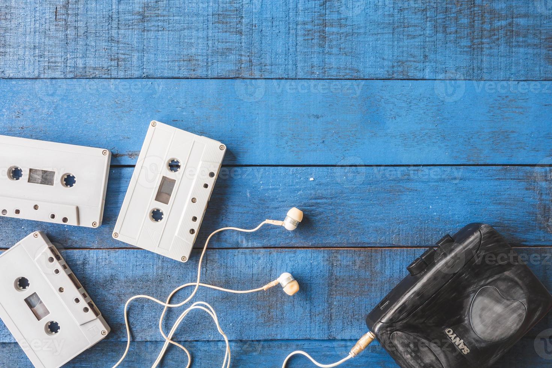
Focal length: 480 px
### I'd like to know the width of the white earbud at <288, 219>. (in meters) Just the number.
0.015

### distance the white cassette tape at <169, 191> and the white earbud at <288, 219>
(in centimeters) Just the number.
10.1

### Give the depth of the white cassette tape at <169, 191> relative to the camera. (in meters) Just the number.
0.392

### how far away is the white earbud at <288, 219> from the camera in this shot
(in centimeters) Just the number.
37.8

